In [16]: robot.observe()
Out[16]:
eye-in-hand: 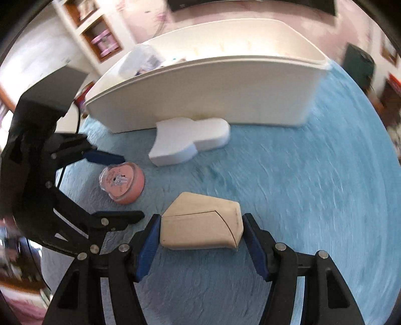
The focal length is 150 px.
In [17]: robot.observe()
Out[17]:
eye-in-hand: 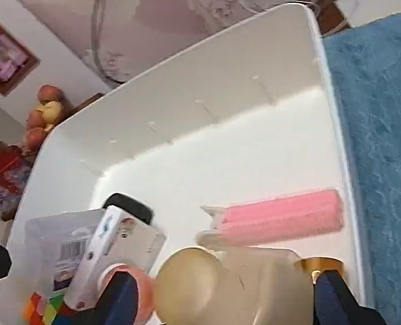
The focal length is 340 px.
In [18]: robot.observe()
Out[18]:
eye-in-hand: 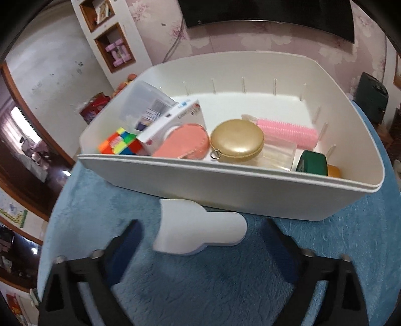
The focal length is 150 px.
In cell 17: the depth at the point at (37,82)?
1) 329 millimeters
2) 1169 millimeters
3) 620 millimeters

2

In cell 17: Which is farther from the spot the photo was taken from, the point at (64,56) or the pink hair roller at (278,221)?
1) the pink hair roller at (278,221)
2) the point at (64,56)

2

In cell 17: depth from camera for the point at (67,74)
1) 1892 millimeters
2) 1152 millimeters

2

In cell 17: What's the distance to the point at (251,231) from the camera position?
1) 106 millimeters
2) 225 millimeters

2

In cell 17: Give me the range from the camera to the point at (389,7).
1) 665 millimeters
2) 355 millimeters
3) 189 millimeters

1

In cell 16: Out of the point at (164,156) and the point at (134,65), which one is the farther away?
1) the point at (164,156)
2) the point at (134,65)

2

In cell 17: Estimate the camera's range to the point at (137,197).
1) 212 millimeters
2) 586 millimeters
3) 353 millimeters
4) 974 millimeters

3

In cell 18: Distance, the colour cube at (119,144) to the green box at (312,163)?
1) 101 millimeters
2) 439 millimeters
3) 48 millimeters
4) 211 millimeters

4

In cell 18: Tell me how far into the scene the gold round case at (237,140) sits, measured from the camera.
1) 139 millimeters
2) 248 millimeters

1

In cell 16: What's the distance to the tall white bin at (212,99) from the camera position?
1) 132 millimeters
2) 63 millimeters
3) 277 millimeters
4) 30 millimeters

1

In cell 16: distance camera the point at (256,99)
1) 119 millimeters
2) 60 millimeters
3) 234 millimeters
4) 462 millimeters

1

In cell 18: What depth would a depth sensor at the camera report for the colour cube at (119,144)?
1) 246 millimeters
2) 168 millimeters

2

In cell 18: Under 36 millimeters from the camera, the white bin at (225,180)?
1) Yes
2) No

2

